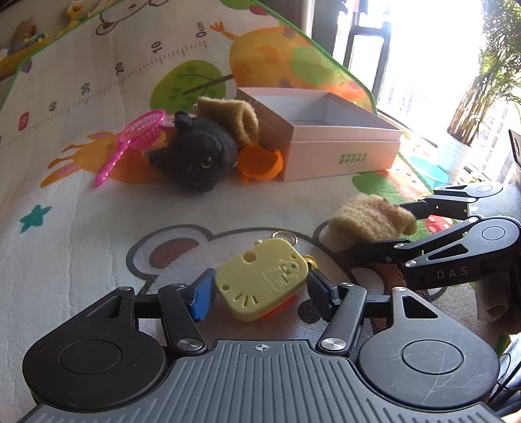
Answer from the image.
Q: Would you mind estimating how wide the yellow keychain is?
A: Width-wise, the yellow keychain comes in at 51 millimeters.
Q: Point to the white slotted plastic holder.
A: This photo doesn't show any white slotted plastic holder.
